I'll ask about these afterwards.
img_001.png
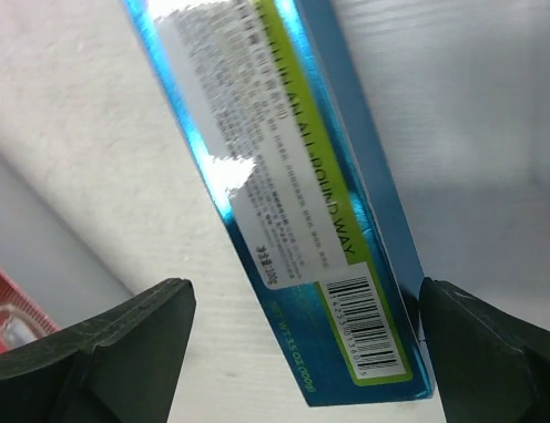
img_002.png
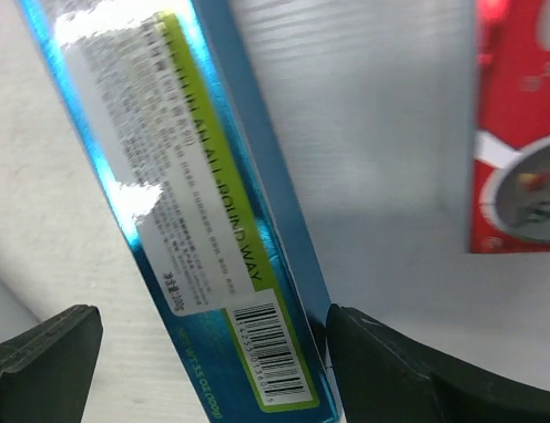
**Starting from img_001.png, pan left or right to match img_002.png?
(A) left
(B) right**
(B)

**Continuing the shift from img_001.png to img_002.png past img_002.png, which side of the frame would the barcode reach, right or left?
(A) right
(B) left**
(B)

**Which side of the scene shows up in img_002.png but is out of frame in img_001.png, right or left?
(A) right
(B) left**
(A)

